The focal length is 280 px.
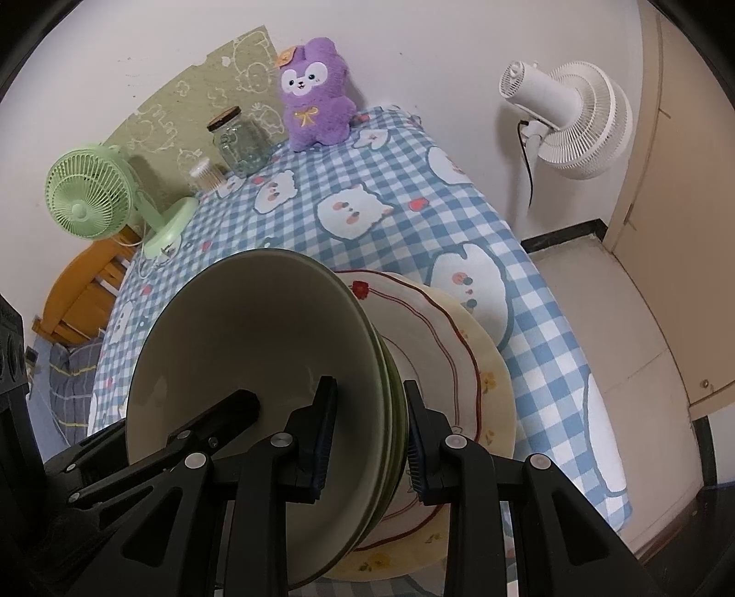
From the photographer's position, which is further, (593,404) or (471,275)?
(471,275)

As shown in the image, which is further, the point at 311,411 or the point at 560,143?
the point at 560,143

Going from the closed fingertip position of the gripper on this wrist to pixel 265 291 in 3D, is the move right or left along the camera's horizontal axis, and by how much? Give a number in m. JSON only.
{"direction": "left", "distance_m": 0.045}

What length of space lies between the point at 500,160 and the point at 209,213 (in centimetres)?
73.9

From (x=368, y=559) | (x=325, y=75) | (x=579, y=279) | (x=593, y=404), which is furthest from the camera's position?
(x=579, y=279)

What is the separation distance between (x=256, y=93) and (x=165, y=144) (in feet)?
0.78

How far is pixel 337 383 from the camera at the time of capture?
0.367ft

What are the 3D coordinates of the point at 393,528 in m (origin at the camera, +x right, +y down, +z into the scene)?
(0.015, 0.110, 0.116)

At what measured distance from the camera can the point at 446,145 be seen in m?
0.59

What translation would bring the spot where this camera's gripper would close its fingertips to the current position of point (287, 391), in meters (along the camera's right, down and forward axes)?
(-0.040, 0.001, 0.006)

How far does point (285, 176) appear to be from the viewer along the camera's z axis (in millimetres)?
419

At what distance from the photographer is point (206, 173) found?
46.0cm

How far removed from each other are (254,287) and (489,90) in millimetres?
712

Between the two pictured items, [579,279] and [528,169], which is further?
[579,279]

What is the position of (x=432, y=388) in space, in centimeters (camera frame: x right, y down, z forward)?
(3.7, 4.0, 14.9)

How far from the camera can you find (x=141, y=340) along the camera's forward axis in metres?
0.34

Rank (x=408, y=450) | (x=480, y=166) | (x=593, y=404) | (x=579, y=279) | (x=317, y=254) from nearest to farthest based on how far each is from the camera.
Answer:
1. (x=408, y=450)
2. (x=593, y=404)
3. (x=317, y=254)
4. (x=480, y=166)
5. (x=579, y=279)

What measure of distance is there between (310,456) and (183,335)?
3.78 inches

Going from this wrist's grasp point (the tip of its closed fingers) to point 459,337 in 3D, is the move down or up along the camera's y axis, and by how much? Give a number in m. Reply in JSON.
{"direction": "up", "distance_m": 0.024}

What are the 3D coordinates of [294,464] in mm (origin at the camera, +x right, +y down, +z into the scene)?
(-20, 42, 71)

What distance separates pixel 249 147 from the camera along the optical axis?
1.415ft

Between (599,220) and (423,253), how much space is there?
48.44 inches

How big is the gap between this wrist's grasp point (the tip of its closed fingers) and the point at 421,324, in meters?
0.06

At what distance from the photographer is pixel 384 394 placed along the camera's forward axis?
7.7 centimetres

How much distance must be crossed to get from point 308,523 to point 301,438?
0.05 metres

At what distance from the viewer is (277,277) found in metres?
0.11

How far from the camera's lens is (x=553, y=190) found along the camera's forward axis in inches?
29.96
